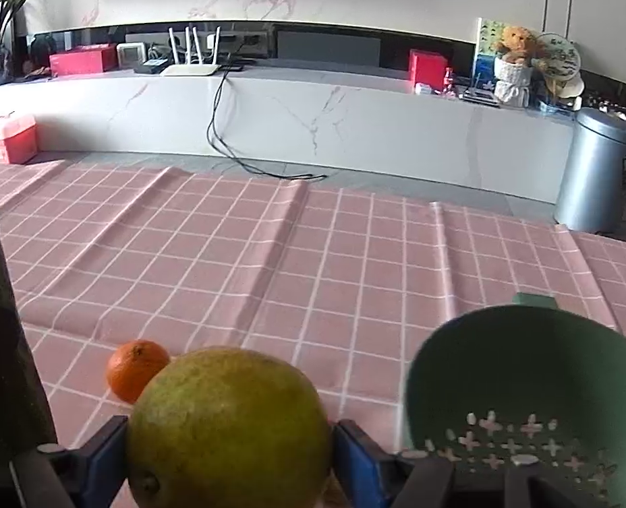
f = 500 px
1. Judging by depth only, is the spot at pixel column 203, row 414 nearer to the viewer than the white marble bench seen at column 309, row 114? (Use not visible if it's out of view.)
Yes.
2. Which is farther out, the grey bin or the spot at pixel column 112, row 333? Reply in plain English. (Use not visible if it's out of view.)
Probably the grey bin.
